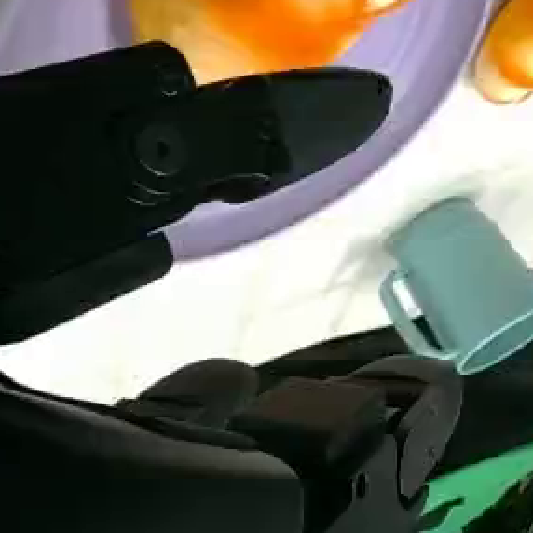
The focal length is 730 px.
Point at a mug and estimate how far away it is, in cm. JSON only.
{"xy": [487, 304], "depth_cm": 44.3}
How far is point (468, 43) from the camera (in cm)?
29.9
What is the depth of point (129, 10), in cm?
23.1
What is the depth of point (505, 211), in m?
0.548
